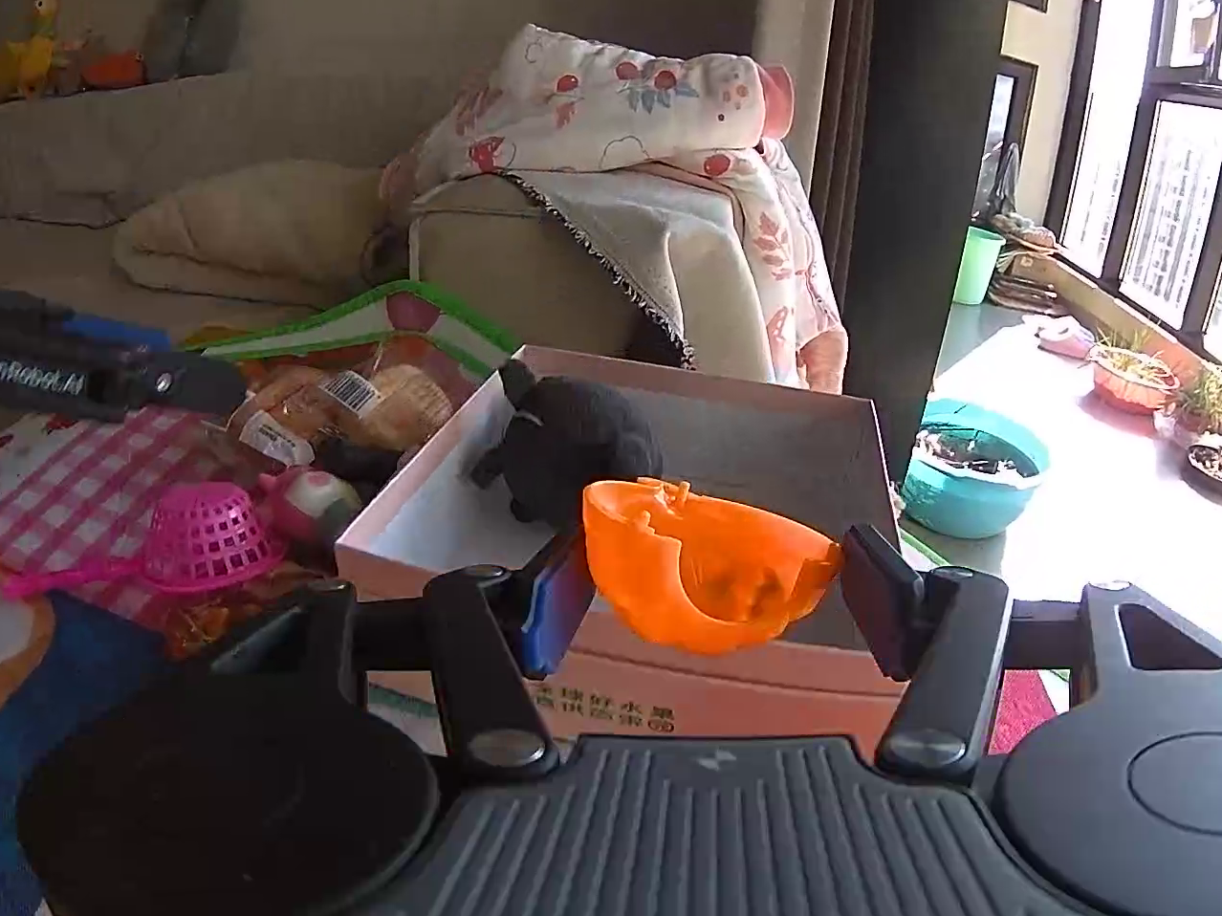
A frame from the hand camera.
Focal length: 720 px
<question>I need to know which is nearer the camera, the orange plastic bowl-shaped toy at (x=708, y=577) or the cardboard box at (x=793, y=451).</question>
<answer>The orange plastic bowl-shaped toy.</answer>
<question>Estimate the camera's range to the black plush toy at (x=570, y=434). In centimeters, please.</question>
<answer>Approx. 30.1cm.</answer>
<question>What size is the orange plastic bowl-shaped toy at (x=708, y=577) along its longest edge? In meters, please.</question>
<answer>Approx. 0.041m.</answer>
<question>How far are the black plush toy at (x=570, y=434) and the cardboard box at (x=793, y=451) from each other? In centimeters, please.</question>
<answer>Approx. 13.7cm.</answer>
